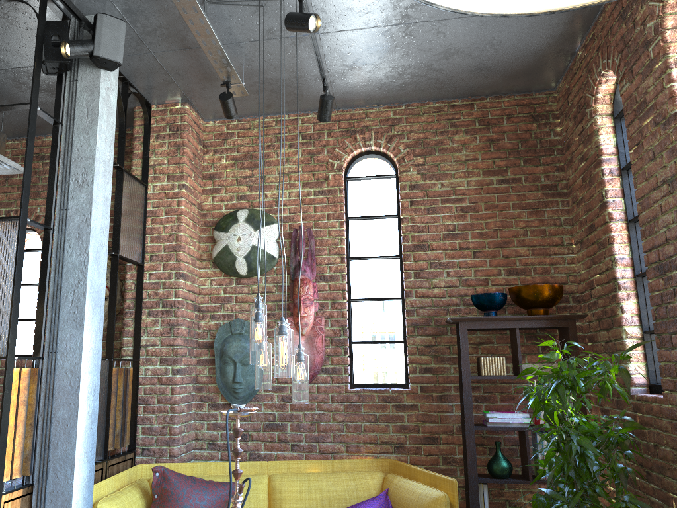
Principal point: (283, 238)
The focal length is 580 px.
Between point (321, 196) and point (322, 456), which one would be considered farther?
point (321, 196)

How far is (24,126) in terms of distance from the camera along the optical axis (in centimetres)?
480

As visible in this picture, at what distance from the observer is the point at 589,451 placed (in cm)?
256

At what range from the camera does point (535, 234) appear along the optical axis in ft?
13.3

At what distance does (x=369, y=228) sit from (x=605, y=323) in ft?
5.51

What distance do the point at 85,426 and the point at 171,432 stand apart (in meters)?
1.08

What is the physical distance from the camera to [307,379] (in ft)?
8.68

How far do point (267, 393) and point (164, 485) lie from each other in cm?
104

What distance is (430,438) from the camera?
390 cm

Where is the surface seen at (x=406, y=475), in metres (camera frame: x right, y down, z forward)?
(0.78, 1.50, 3.69)

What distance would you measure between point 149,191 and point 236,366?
1424 millimetres

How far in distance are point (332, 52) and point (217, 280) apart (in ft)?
6.04

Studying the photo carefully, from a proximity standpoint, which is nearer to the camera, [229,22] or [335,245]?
[229,22]

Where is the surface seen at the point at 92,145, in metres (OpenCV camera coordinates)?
(-1.02, -0.50, 3.12)

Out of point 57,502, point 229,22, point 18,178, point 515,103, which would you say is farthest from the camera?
point 18,178

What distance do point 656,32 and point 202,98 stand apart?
9.35 ft

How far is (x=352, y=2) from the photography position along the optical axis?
3.20 metres

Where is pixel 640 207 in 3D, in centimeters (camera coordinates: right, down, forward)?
(176, -16, 287)

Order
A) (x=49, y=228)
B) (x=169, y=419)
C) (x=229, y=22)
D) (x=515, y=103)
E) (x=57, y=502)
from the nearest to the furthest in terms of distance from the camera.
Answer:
(x=57, y=502) → (x=49, y=228) → (x=229, y=22) → (x=169, y=419) → (x=515, y=103)

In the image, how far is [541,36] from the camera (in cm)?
354

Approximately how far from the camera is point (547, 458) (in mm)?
2662

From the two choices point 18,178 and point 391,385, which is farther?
point 18,178

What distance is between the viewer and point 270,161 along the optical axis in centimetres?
453
